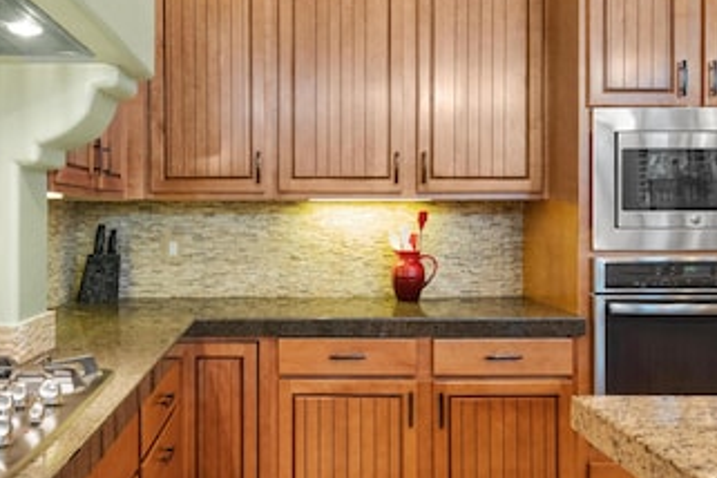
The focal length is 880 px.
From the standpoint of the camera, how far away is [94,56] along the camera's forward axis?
2046 mm

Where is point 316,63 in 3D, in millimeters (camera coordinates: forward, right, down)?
(3536, -174, -687)

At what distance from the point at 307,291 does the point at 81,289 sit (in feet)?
3.17

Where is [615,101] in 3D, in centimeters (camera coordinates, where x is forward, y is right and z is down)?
(327, 90, -48)

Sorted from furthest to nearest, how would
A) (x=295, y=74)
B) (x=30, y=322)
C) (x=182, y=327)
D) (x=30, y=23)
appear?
(x=295, y=74) > (x=182, y=327) > (x=30, y=322) > (x=30, y=23)

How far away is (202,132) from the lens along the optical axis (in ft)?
11.5

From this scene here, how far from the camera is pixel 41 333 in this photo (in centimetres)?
231

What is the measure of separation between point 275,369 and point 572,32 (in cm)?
163

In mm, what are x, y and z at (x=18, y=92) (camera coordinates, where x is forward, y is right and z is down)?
(2142, -839, -361)

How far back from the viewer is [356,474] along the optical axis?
320 centimetres

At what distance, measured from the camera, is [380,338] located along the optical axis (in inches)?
126

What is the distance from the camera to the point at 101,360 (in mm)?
2108

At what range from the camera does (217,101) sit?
3503 millimetres

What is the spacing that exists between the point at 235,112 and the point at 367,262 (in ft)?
2.89

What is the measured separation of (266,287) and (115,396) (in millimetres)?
2197

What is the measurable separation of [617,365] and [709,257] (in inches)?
19.4

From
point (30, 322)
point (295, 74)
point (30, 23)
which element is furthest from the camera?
point (295, 74)

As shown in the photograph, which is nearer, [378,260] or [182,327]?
[182,327]

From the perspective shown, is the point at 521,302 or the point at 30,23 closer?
the point at 30,23

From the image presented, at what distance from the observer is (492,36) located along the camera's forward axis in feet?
11.8

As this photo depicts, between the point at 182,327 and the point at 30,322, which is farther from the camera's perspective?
the point at 182,327

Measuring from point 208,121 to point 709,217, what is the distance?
1.88m

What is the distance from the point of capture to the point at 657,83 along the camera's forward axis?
3.30m
